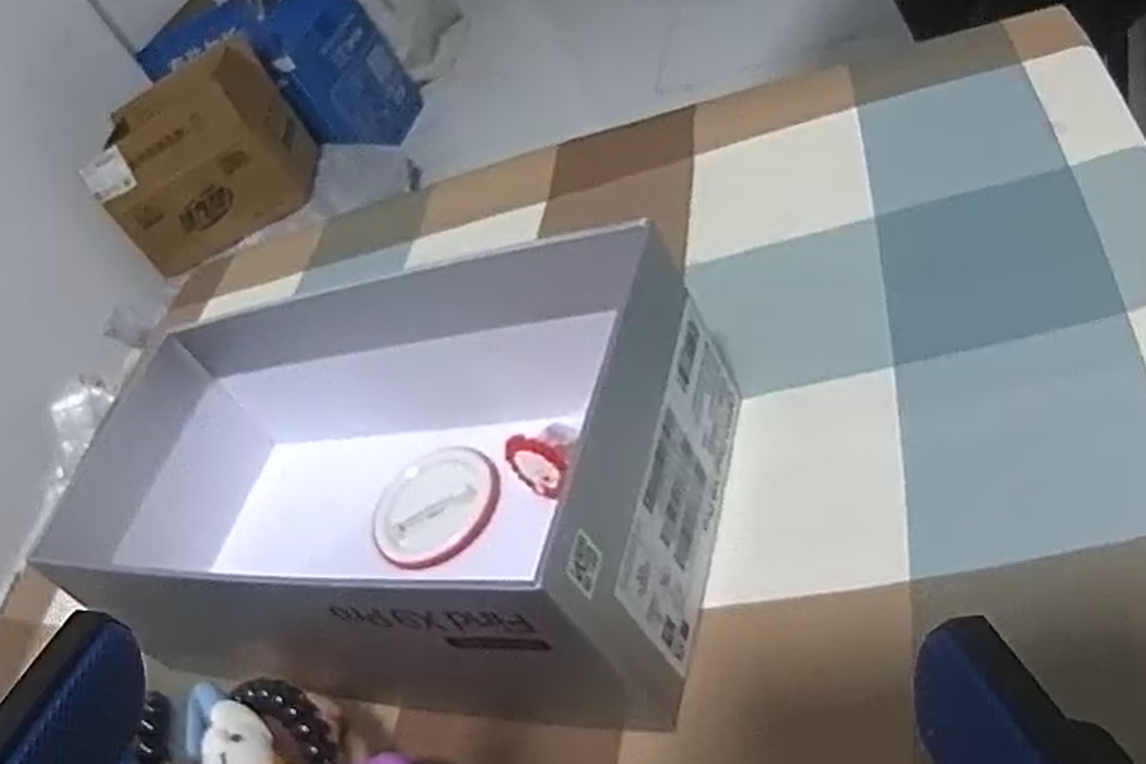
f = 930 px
To grasp the stiff round badge at pixel column 436, row 504, what opening width is needed? Use metres. Number only. Answer: 0.043
